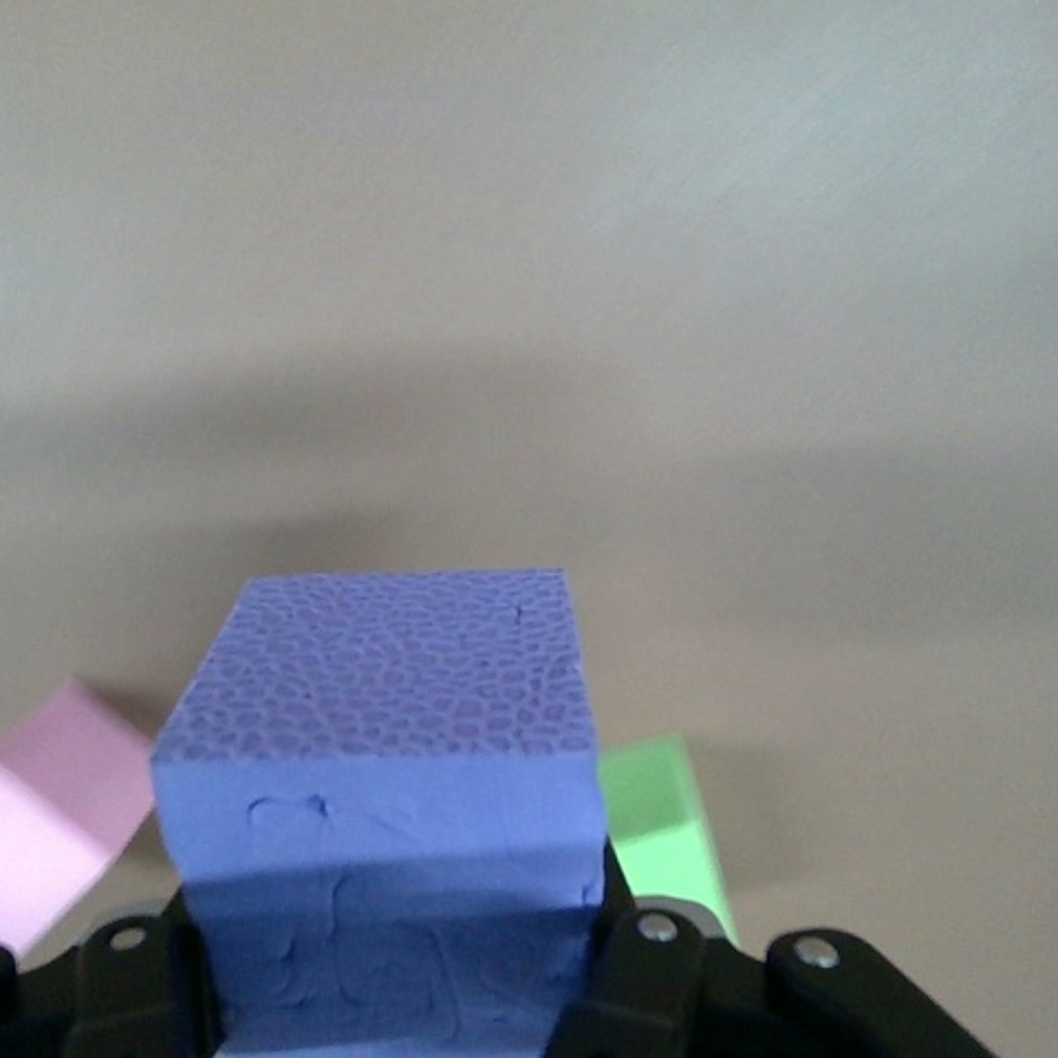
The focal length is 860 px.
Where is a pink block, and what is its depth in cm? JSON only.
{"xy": [38, 816], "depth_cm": 29.5}
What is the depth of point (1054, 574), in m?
0.308
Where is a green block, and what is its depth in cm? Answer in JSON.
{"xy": [660, 836], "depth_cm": 28.5}
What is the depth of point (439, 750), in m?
0.102
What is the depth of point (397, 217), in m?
0.289
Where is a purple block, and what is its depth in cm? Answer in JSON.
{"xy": [382, 805], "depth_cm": 10.4}
